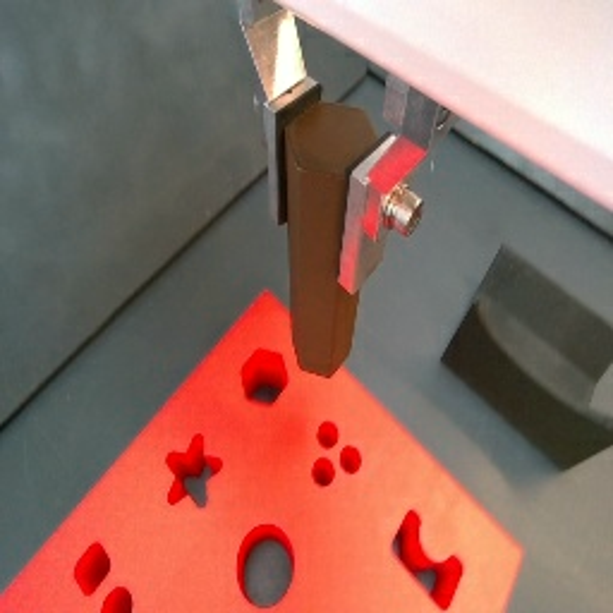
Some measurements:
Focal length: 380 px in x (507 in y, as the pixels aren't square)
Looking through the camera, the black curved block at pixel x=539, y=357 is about 35.3 cm away.
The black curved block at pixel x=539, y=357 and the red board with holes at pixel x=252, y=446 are 27.9 cm apart.
